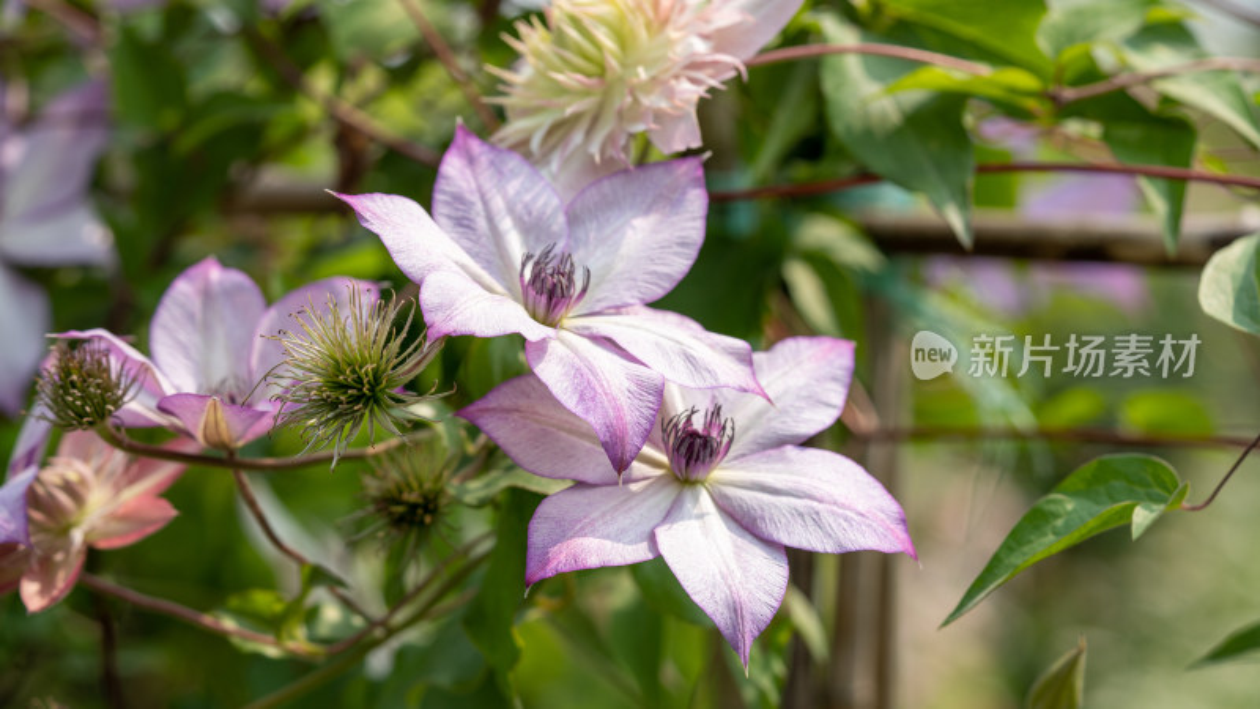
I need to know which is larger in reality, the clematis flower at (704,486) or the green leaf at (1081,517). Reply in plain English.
Going with the clematis flower.
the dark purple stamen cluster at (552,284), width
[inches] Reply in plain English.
Best guess: 0.6in.
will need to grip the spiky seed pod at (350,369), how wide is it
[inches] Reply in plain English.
I'd put it at 1.6in.
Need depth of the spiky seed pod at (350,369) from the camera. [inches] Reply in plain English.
14.6in or so.
